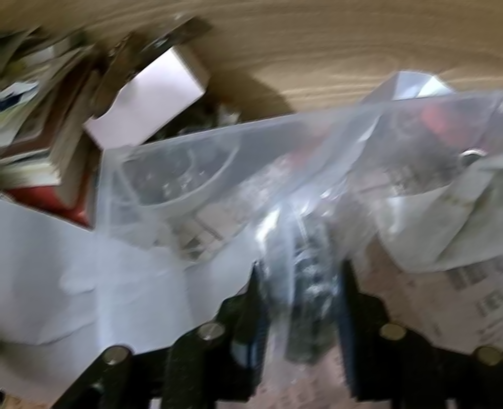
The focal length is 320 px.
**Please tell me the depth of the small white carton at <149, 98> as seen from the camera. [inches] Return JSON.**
{"estimate_in": 6.5}

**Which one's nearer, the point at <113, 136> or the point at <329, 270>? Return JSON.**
{"estimate": "point at <329, 270>"}

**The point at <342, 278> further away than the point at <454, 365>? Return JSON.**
{"estimate": true}

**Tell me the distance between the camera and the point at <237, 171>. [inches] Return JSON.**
{"estimate_in": 7.3}

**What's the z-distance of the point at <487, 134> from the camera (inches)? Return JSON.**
{"estimate_in": 7.2}

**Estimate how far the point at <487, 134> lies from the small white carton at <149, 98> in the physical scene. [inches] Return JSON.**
{"estimate_in": 9.1}

